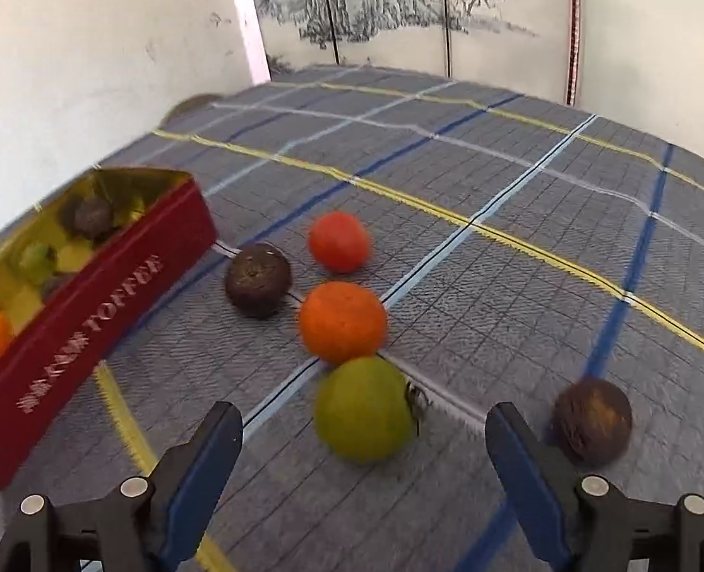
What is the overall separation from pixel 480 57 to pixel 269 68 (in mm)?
1133

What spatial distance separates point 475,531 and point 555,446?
0.046 meters

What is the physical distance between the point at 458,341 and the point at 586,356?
6.2 centimetres

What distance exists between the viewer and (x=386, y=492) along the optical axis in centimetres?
12.4

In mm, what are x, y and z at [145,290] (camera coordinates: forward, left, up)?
(208, 122, -2)

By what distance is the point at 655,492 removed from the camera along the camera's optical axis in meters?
0.099

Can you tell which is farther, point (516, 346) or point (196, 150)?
point (196, 150)

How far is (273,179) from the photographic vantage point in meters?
0.313

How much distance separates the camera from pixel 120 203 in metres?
0.313

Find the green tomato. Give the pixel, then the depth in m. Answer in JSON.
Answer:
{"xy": [364, 410], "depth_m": 0.119}

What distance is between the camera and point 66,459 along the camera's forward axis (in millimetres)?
142

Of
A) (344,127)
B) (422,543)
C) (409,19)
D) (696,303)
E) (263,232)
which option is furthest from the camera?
(409,19)

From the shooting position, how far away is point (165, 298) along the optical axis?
0.219 metres

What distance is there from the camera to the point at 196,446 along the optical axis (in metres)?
0.082

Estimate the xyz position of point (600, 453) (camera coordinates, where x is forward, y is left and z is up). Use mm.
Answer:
(105, -86, -57)

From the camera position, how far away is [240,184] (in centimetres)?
31.7

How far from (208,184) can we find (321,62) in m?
1.322

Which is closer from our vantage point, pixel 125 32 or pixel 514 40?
pixel 514 40
